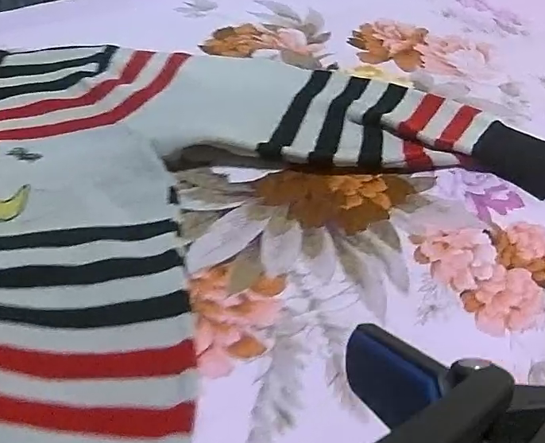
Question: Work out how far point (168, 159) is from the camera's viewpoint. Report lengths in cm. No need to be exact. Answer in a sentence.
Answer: The camera sees point (168, 159) at a depth of 45 cm.

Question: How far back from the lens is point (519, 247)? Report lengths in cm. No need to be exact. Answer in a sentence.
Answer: The camera sees point (519, 247) at a depth of 40 cm.

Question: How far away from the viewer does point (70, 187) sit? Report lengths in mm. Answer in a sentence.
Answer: Point (70, 187) sits 416 mm from the camera.

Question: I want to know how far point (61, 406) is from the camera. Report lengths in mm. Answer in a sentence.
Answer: Point (61, 406) lies at roughly 284 mm from the camera.

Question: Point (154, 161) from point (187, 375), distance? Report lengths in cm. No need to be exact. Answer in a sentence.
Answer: The segment joining point (154, 161) and point (187, 375) has a length of 19 cm.

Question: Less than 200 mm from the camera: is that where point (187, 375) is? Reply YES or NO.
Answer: NO

